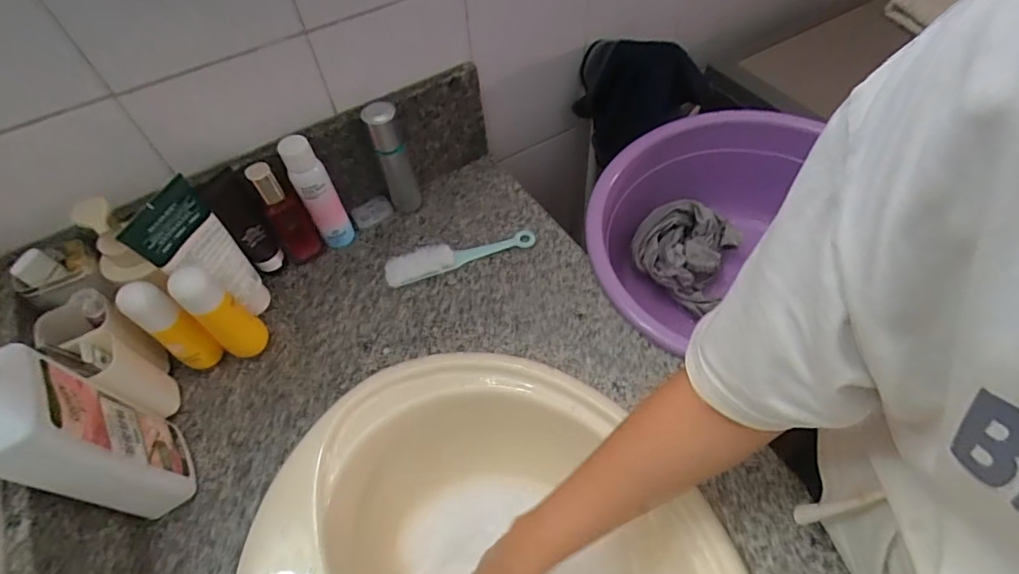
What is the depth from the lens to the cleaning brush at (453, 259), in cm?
68.3
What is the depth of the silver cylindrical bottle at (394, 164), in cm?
69.3
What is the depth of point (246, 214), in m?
0.628
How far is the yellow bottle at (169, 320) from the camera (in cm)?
56.6
